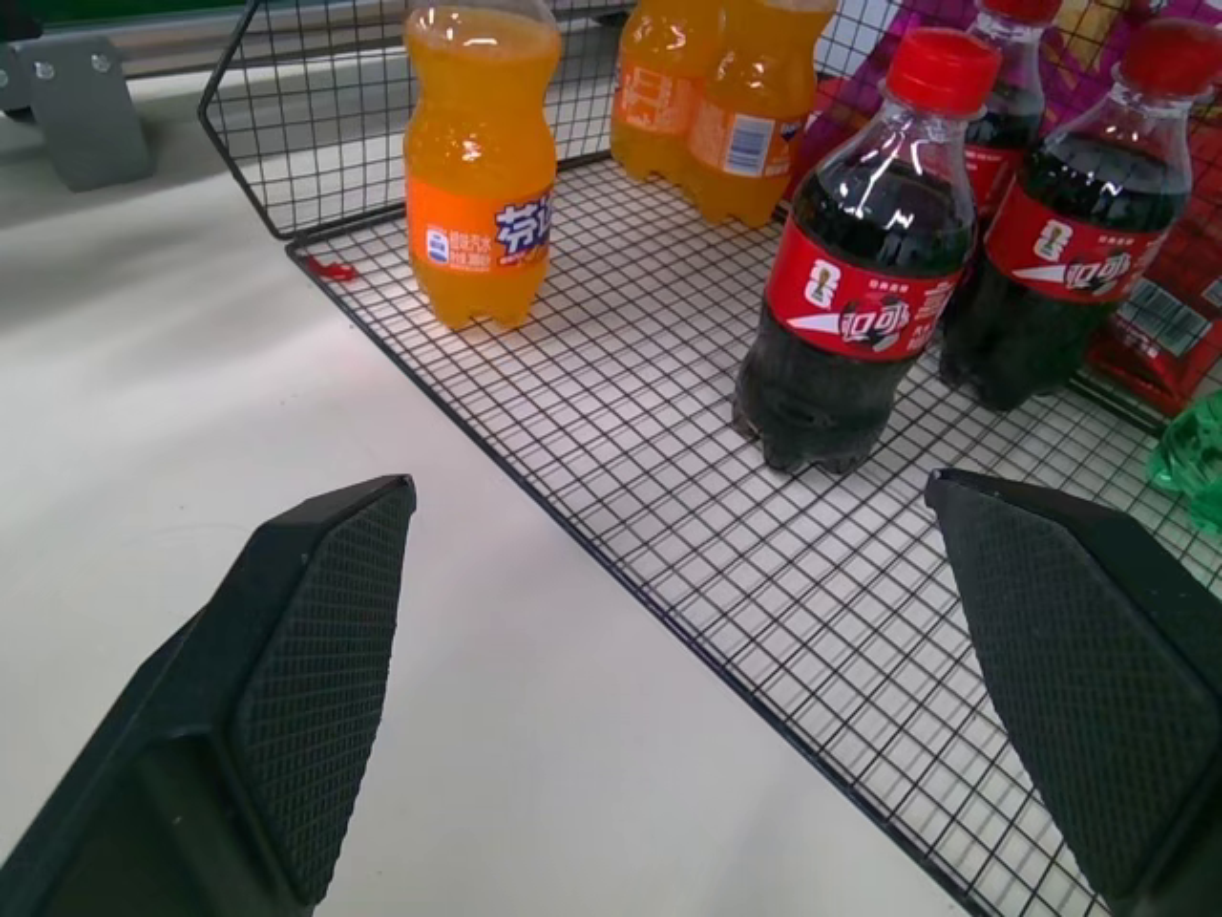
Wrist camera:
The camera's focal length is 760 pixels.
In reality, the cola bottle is fifty-eight millimetres wide.
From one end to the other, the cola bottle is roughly one hundred fifty-six millimetres.
